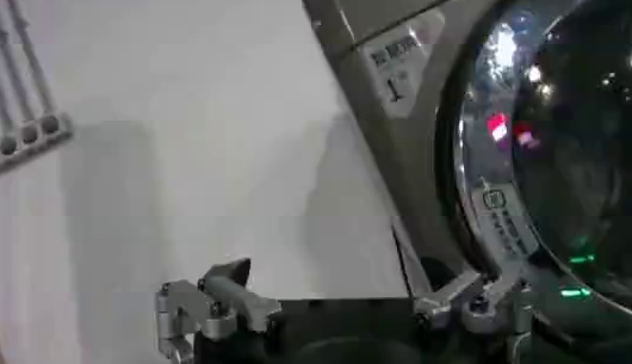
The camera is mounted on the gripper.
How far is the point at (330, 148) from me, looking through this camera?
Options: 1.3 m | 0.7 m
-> 1.3 m
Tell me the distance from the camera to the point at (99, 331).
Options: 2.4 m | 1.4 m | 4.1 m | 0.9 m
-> 1.4 m
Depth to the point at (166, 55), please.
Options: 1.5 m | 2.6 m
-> 1.5 m
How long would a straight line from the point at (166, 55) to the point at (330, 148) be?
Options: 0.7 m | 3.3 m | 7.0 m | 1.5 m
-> 0.7 m
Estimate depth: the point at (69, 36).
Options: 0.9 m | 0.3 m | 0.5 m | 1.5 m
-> 1.5 m
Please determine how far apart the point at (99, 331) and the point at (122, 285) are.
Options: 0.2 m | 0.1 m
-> 0.2 m
